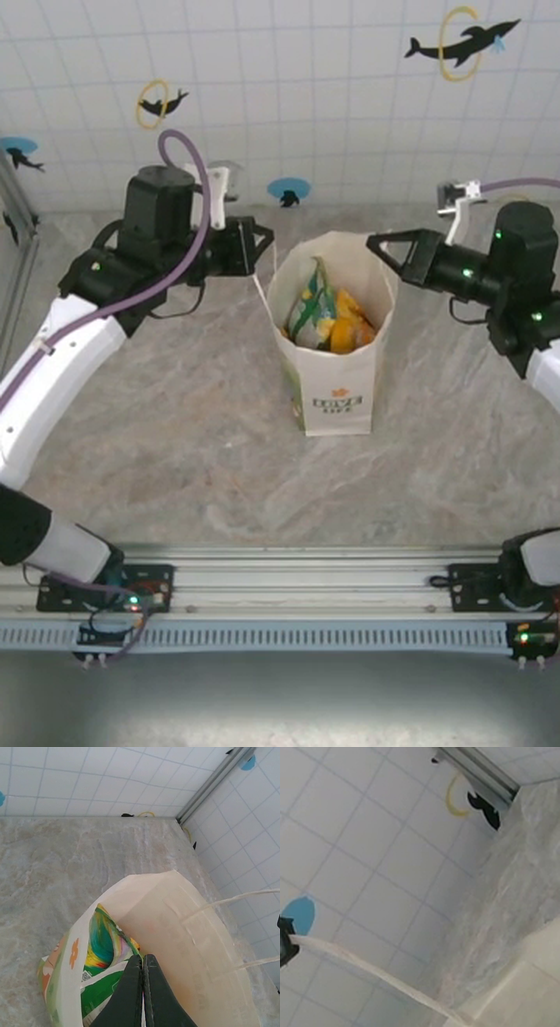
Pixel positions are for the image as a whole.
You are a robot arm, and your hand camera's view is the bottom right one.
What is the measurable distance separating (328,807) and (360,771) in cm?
7.7

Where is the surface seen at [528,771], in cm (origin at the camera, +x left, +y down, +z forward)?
(-17.2, -18.4, 86.8)

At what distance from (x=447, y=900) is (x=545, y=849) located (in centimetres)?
22.3

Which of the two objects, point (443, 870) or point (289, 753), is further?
point (443, 870)

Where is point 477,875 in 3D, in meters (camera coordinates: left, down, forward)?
(-0.088, -0.017, 0.840)

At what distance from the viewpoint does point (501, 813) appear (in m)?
0.95

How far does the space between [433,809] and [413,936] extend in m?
0.21

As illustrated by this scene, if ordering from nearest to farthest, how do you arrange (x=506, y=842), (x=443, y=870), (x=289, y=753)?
(x=289, y=753)
(x=506, y=842)
(x=443, y=870)

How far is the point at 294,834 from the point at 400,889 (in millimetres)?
192

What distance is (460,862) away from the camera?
917 mm

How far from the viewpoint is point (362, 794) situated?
830 millimetres

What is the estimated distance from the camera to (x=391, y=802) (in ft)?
2.80

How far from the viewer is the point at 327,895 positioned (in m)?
0.81

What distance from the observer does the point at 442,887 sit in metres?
0.90

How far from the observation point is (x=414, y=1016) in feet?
2.52

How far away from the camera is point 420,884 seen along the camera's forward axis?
0.88 meters

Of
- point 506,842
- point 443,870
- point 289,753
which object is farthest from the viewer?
point 443,870

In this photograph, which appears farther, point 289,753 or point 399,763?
point 399,763

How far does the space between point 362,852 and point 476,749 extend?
25.4 cm

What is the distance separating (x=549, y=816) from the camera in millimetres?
770

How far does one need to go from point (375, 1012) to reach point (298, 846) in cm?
28.8

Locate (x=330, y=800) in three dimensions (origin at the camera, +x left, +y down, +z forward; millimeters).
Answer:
(135, -131, 807)

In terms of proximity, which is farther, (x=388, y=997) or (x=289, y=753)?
(x=388, y=997)
